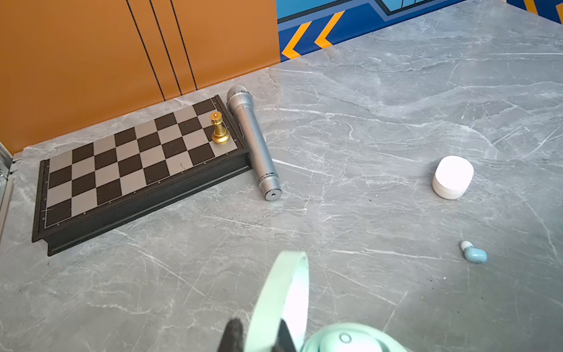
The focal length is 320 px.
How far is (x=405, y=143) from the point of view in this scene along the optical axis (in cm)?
51.4

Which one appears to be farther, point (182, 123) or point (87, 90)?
point (87, 90)

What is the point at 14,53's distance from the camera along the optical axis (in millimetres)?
495

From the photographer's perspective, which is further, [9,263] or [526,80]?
[526,80]

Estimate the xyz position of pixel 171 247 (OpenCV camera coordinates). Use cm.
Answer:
(-15.2, 8.9, 42.6)

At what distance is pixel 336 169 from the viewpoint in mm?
491

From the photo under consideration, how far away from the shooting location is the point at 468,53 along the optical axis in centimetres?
65.7

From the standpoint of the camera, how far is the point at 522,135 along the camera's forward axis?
508 millimetres

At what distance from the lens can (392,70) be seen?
2.106 feet

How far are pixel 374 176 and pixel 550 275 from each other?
0.211 m

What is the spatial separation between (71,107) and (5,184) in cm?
17.2

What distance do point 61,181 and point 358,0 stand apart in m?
0.683

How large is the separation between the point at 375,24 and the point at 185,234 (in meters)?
0.649

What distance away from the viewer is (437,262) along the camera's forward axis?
0.393 m

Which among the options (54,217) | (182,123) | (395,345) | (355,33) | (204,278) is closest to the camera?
(395,345)

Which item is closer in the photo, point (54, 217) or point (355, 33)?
point (54, 217)

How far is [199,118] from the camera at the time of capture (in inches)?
21.02

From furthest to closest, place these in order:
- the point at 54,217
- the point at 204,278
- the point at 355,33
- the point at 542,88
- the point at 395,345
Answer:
the point at 355,33, the point at 542,88, the point at 54,217, the point at 204,278, the point at 395,345

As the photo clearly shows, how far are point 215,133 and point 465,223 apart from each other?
35.8 centimetres

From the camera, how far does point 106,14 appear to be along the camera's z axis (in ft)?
1.698

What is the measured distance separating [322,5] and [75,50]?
1.646 ft

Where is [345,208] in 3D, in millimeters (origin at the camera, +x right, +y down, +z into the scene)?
(85, 40, 447)

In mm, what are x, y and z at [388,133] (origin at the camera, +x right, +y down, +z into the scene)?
(171, -68, 533)
